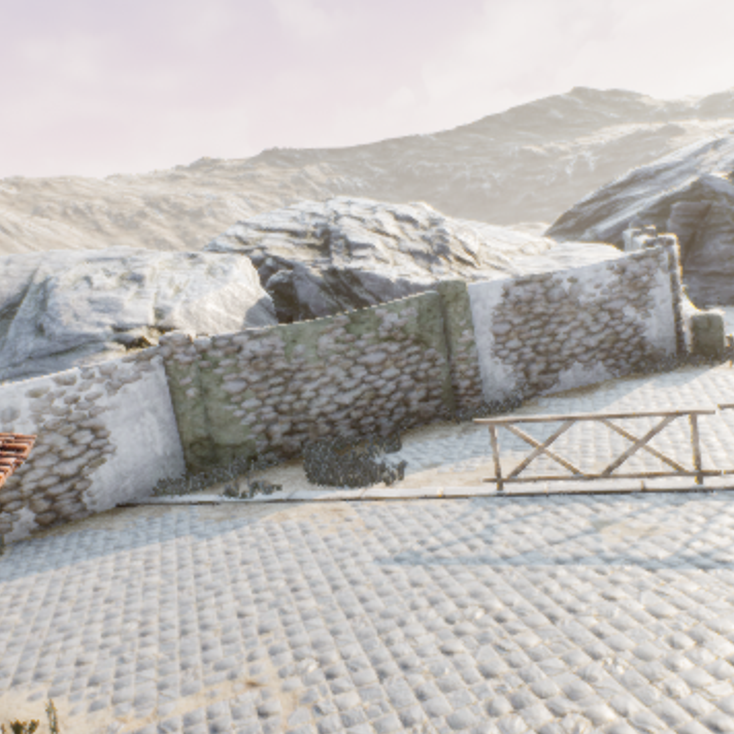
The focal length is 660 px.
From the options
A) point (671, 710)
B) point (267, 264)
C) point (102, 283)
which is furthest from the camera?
point (267, 264)

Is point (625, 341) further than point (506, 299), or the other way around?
point (625, 341)

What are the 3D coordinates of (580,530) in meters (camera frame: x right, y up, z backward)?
(2.92, -2.25, -9.34)

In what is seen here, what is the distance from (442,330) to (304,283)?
4534 mm

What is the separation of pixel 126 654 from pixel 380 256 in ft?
53.3

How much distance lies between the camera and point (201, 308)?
1609 cm

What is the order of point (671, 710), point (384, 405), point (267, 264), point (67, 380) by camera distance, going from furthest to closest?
1. point (267, 264)
2. point (384, 405)
3. point (67, 380)
4. point (671, 710)

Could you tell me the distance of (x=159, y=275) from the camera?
1732cm

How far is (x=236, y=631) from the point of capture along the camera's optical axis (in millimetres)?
8154

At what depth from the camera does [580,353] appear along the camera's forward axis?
16.6 meters

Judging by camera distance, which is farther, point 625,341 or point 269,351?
point 625,341

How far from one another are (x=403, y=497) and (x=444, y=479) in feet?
3.26

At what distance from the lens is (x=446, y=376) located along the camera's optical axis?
15574 millimetres

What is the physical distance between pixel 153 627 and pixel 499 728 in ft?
15.5

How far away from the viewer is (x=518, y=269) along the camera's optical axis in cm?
2299

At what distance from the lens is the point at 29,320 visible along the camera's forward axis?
50.7 ft

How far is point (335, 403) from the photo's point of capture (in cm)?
1487

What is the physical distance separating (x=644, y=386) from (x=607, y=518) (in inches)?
279

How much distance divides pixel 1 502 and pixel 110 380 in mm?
3017

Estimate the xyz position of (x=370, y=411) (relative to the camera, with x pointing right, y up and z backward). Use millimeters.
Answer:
(36, -995, -15142)

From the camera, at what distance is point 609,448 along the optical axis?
40.0 ft

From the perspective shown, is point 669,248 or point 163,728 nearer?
point 163,728

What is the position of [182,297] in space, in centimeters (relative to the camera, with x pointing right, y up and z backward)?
(-462, 173, -1616)
